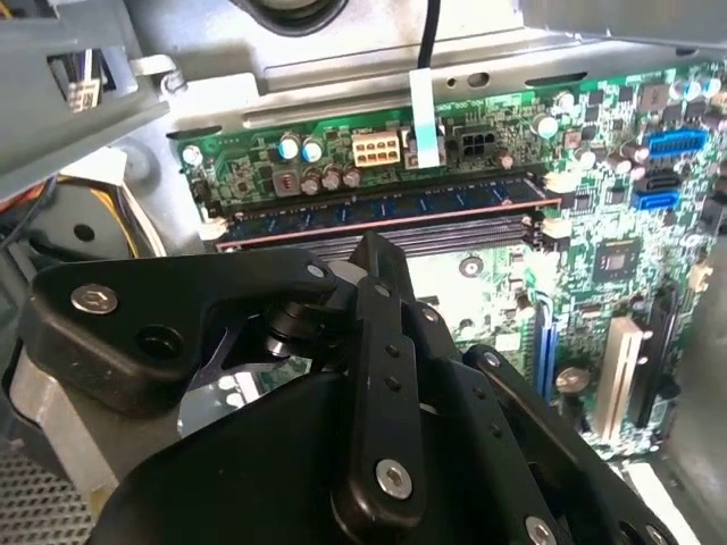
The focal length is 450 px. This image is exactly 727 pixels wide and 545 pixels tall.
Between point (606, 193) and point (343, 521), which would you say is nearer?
point (343, 521)

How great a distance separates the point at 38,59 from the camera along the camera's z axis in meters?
0.121

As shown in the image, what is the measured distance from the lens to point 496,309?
235 millimetres

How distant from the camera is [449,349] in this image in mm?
112

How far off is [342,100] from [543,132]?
0.275 ft

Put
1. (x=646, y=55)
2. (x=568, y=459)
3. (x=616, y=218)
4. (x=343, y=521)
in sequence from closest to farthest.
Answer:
(x=343, y=521), (x=568, y=459), (x=646, y=55), (x=616, y=218)

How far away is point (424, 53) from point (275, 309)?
11.9 centimetres

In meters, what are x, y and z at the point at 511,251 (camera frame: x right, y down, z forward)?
(0.072, -0.010, 0.218)

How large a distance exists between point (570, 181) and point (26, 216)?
20.6 centimetres

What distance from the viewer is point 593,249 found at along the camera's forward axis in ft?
0.715

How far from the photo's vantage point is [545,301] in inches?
8.73

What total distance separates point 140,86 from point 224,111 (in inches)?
1.32

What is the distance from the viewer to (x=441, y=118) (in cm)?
18.5

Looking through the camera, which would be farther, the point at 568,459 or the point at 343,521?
the point at 568,459

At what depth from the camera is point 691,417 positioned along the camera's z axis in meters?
0.258

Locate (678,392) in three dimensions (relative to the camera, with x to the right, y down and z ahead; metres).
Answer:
(0.185, 0.071, 0.260)

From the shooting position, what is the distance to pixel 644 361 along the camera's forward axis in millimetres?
240

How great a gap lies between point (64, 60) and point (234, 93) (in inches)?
2.33

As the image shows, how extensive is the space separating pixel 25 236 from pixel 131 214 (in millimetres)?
62

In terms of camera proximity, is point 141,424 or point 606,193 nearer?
point 141,424

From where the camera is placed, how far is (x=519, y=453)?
7.9cm

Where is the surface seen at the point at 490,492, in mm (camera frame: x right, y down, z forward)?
(20, 34, 68)

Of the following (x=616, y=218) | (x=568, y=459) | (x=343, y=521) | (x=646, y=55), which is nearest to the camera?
(x=343, y=521)
